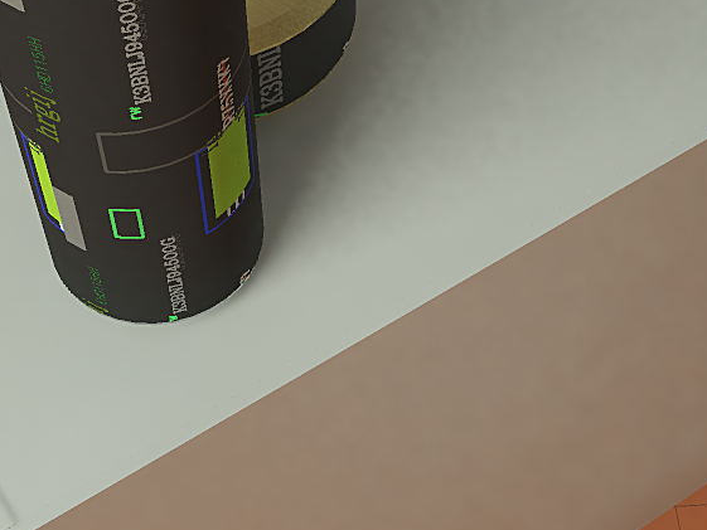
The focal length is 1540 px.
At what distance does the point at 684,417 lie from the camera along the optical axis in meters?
0.598

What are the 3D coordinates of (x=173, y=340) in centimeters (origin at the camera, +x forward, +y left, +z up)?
(37.5, 4.4, -1.8)

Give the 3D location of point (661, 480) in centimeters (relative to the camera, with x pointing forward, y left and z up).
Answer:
(64.8, -13.0, -9.1)

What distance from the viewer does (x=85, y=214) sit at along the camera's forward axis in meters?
0.336

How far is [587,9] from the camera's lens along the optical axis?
0.434 meters

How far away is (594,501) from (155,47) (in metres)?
0.372

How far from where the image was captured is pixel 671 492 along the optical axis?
0.675m

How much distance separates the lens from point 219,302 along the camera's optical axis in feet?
1.230

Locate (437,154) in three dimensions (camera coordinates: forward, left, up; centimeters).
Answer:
(40.6, -2.2, 2.9)

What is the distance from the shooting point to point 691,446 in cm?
63.6

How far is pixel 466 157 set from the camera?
0.405 m

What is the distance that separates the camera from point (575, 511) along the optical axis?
23.80 inches

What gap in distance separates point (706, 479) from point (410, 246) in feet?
1.159

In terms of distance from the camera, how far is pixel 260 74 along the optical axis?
392mm
